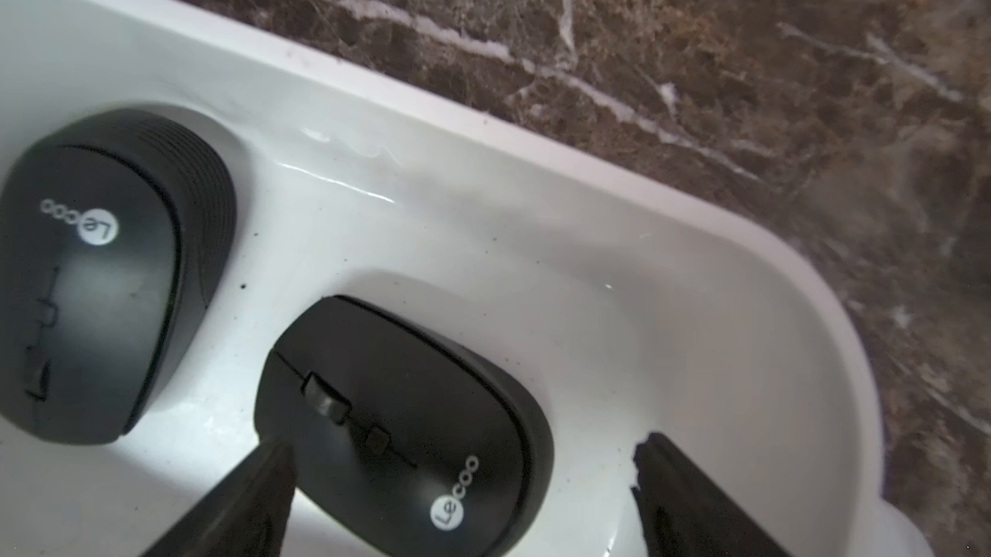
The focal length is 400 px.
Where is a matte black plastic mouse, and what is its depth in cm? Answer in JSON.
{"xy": [418, 432], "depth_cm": 11.8}
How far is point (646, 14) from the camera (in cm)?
15.7
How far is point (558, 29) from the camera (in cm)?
15.5
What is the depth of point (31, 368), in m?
0.114
